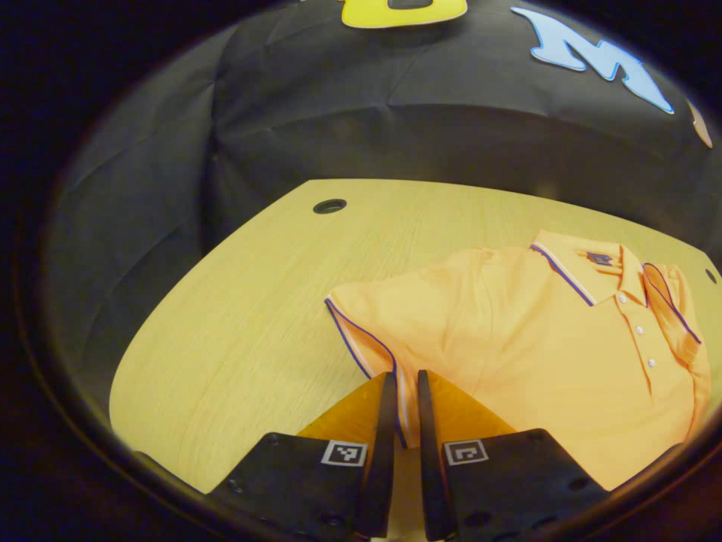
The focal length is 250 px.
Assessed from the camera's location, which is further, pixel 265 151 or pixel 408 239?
pixel 265 151

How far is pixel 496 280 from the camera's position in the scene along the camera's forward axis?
19.8 cm

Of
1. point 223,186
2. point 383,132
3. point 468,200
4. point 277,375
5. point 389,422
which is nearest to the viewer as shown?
point 389,422

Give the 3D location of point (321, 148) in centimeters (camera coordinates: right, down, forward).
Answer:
(-11.1, -34.1, 52.4)

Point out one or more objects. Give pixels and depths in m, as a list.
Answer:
- sleeve [368,331]: 0.179 m

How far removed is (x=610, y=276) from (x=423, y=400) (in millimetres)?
283

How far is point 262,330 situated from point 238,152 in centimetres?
70.4

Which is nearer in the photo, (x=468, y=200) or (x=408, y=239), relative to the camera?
(x=408, y=239)

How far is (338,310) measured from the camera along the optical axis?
0.200m

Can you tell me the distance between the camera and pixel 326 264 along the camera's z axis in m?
0.275

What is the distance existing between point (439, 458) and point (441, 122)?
54.4 centimetres

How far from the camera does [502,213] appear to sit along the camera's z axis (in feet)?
1.074

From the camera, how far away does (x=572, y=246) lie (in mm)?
218

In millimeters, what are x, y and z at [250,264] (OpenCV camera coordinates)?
(-146, -10, 293)

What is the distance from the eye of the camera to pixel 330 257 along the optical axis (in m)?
0.284

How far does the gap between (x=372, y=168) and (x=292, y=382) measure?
0.508 m

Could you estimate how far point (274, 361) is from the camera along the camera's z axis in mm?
180

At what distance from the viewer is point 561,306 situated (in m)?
0.164
